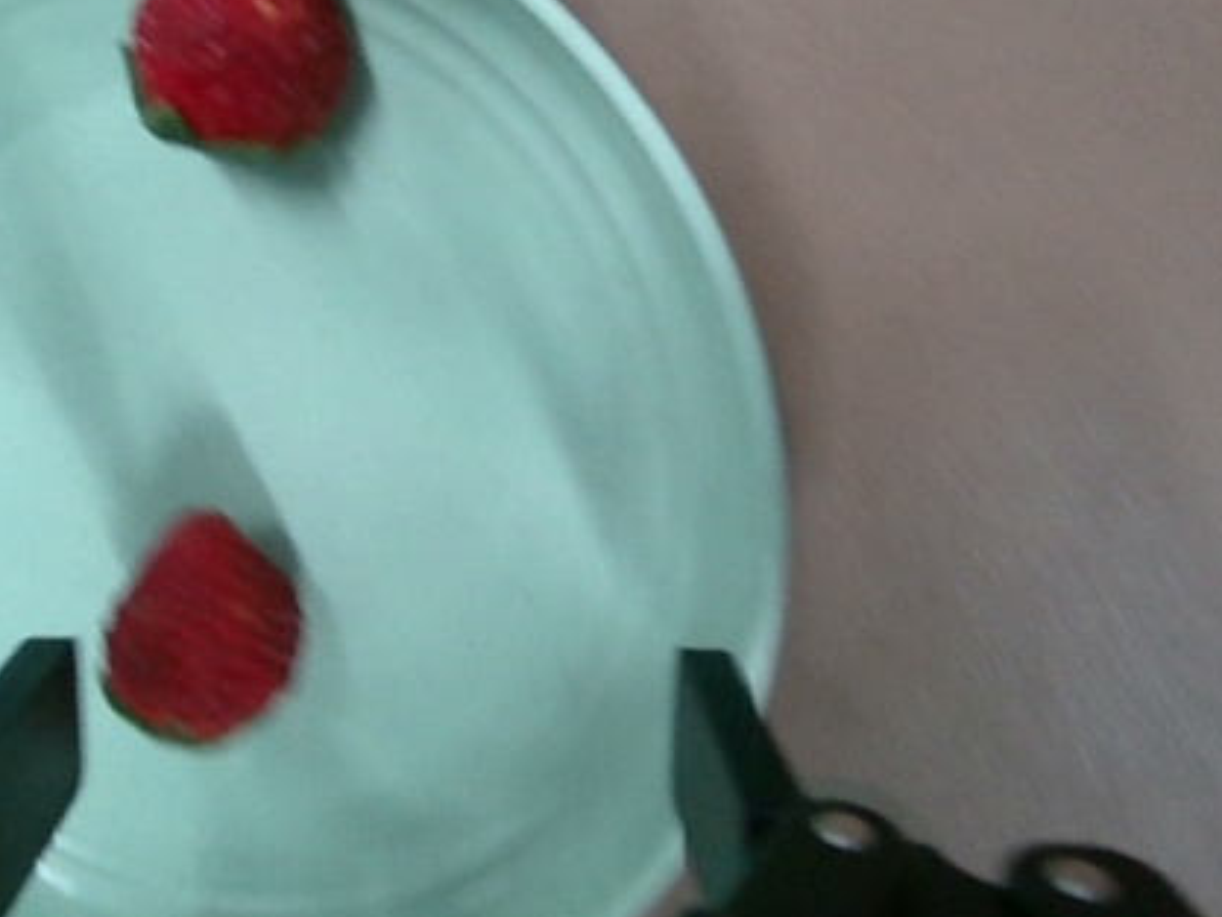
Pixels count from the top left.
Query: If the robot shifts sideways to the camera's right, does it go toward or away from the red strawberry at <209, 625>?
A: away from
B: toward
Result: A: away from
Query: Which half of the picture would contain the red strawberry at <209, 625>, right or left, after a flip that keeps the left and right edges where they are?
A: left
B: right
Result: A: left
